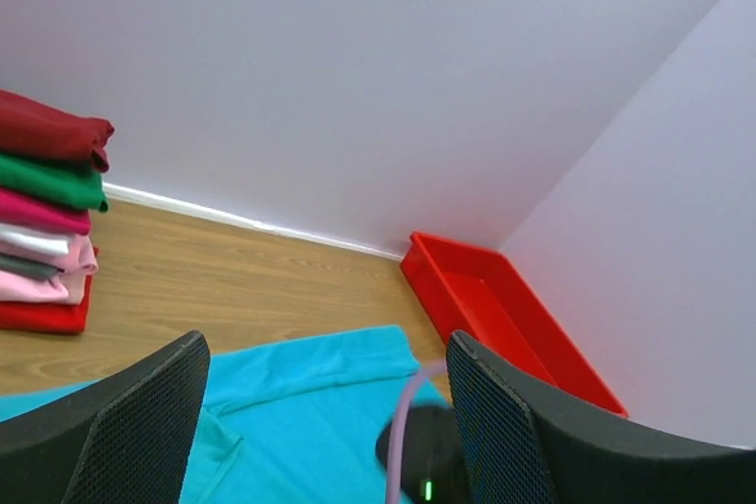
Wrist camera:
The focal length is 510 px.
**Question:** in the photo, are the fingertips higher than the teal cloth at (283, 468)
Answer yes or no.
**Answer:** Yes.

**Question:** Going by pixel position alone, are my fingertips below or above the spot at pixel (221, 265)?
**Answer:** Below.

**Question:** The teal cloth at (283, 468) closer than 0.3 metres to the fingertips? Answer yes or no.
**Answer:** No.

